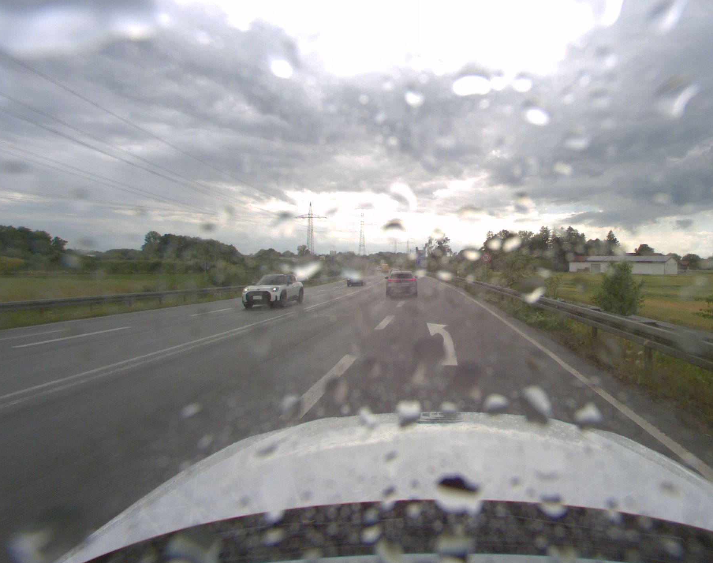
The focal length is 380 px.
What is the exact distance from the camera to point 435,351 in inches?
274

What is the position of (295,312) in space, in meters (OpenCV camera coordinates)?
(-2.20, 1.16, 15.66)

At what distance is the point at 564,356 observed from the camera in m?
5.92

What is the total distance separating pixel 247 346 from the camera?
857 cm

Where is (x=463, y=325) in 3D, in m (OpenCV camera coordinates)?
(2.90, 1.17, 9.93)

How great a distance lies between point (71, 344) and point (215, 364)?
15.6 ft

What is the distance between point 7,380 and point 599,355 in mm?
9102

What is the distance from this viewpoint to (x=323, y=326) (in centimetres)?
1095

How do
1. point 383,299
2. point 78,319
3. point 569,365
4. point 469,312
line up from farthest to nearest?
1. point 383,299
2. point 78,319
3. point 469,312
4. point 569,365

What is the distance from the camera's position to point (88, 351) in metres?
8.87

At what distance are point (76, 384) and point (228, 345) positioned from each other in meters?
2.76

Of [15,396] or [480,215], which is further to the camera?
[480,215]

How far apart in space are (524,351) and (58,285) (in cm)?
5754

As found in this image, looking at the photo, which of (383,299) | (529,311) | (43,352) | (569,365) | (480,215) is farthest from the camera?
(480,215)

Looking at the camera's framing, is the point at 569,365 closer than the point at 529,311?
Yes

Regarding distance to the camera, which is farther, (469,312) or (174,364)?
(469,312)

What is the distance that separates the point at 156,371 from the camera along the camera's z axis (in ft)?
21.9

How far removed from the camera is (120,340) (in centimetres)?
999

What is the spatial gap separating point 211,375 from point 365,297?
16.8 m

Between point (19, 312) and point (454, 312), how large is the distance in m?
14.7

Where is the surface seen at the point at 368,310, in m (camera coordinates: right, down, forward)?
(0.60, 1.08, 14.91)

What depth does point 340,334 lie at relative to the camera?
31.2 feet

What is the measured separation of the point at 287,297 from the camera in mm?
18969
